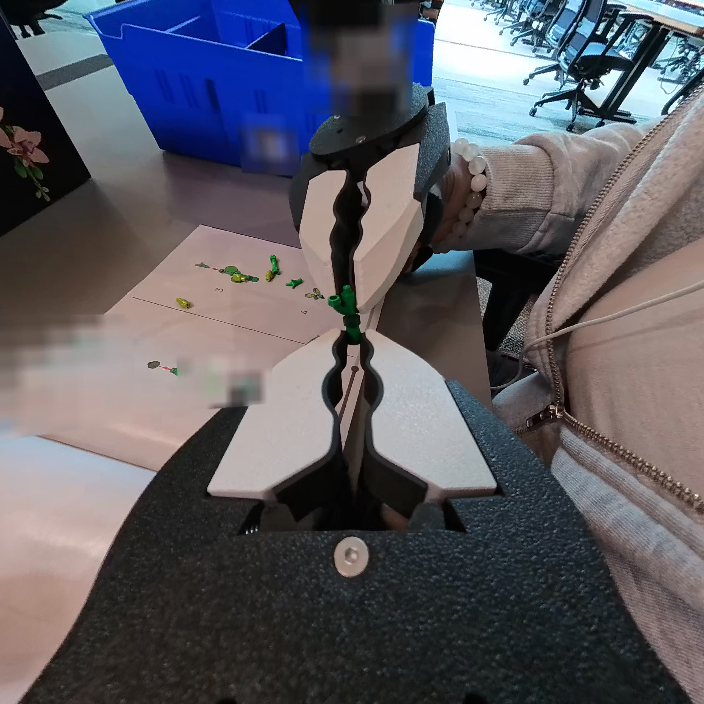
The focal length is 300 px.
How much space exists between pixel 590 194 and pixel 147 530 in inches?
12.72

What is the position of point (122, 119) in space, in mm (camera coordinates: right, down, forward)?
(-286, -289, 368)

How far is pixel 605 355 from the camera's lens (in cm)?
15.1

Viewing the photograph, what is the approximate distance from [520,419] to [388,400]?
15.9 centimetres

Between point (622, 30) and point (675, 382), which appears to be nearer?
point (675, 382)

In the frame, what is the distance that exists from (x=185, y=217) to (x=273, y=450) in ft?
0.906

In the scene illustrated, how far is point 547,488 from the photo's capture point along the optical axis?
0.209ft

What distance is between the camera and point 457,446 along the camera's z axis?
0.073 metres

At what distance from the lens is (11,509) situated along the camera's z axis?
125mm

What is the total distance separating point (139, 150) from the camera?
329 millimetres

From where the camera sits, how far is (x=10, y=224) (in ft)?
0.761

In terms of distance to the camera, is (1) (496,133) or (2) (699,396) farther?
(1) (496,133)

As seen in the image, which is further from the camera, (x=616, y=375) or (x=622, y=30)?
(x=622, y=30)

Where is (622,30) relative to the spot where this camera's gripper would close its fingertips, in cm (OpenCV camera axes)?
(210.7, -249.5, 216.0)

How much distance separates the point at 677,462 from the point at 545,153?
0.745ft

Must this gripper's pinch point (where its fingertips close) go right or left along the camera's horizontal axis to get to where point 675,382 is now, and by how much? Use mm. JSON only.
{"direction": "right", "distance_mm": 130}

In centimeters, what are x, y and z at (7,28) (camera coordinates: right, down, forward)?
(-23.9, -22.4, 20.5)

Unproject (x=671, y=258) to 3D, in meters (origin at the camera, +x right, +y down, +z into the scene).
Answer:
(0.158, -0.046, 0.147)

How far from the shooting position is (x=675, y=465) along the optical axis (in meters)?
0.107

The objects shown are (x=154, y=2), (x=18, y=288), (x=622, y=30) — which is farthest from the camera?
(x=622, y=30)

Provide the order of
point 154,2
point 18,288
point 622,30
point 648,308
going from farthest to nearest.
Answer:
point 622,30
point 154,2
point 18,288
point 648,308

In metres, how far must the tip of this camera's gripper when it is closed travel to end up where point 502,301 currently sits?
0.366

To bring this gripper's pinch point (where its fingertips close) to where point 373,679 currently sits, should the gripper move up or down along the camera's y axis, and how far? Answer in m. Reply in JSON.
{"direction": "down", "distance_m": 0.051}

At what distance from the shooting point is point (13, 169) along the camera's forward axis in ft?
0.740

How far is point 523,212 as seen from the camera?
0.761 feet

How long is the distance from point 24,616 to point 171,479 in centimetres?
11.5

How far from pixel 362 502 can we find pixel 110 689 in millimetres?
120
